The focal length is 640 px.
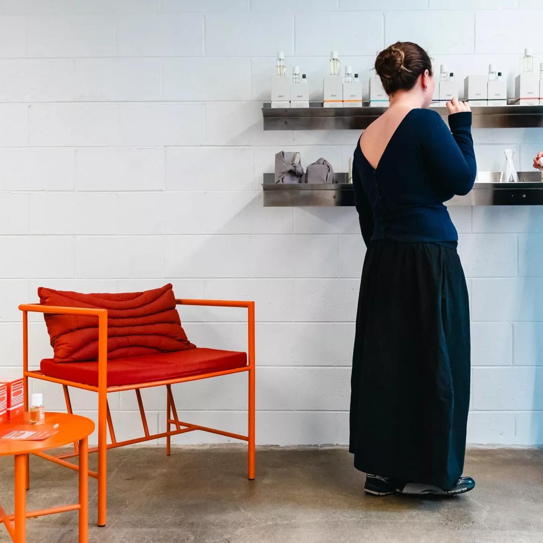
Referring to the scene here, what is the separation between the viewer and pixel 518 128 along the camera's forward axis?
3.03 meters

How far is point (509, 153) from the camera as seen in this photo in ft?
9.48

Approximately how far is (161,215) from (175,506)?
1372 mm

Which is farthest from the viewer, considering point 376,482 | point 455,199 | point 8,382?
point 455,199

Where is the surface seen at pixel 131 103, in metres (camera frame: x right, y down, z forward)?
(-0.67, -0.80, 3.07)

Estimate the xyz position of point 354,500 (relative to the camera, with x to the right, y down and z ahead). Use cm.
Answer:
(30, 83, 234)

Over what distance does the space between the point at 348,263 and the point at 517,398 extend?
1.03 metres

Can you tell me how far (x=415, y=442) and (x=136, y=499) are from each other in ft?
3.38

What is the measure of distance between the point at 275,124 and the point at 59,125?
1.04 m

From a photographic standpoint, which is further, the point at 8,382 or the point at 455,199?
the point at 455,199

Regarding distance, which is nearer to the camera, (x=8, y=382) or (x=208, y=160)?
(x=8, y=382)

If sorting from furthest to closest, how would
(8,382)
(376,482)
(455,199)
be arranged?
1. (455,199)
2. (376,482)
3. (8,382)

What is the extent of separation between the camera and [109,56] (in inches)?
121

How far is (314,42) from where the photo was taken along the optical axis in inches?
120

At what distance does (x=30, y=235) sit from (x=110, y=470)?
3.87 feet

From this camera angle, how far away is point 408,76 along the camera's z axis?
88.1 inches

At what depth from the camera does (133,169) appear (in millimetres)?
3082

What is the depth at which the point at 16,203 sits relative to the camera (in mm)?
3086

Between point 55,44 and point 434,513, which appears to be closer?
point 434,513

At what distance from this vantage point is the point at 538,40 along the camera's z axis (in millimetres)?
3038

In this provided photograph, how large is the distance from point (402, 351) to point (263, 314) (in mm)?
984

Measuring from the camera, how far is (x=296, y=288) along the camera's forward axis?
309cm

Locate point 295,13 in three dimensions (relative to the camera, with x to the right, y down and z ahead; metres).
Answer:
(0.11, -1.23, 3.05)
